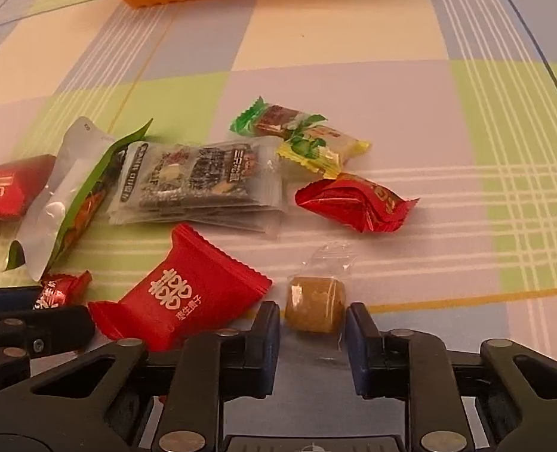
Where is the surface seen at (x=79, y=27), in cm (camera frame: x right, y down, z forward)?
(-19.9, -19.1, 37.8)

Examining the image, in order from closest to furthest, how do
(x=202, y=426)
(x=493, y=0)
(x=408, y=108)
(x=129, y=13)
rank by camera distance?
(x=202, y=426) → (x=408, y=108) → (x=493, y=0) → (x=129, y=13)

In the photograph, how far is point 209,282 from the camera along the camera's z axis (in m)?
0.173

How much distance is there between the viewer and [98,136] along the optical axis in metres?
0.236

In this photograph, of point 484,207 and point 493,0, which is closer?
point 484,207

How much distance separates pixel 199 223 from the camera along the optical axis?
0.214 meters

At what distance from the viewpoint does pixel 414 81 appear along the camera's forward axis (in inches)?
10.24

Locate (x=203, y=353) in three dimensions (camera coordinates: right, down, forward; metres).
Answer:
(-0.015, 0.026, 0.088)

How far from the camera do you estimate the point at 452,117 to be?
9.36 inches

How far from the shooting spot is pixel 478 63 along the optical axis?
264 mm

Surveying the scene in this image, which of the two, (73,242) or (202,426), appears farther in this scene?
(73,242)

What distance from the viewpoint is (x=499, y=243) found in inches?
7.33

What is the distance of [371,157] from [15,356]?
0.186m

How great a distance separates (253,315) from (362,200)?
6.6cm

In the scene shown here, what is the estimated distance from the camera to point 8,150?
11.08 inches

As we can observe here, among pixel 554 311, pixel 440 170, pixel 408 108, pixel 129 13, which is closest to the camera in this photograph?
pixel 554 311

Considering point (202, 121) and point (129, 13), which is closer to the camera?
point (202, 121)

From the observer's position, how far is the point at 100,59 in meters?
0.332

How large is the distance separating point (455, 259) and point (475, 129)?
89mm

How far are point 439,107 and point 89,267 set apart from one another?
0.693ft

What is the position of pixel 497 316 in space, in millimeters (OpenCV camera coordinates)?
(90, 38, 167)

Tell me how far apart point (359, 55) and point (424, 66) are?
0.045 meters

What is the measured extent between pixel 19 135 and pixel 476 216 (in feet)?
1.011
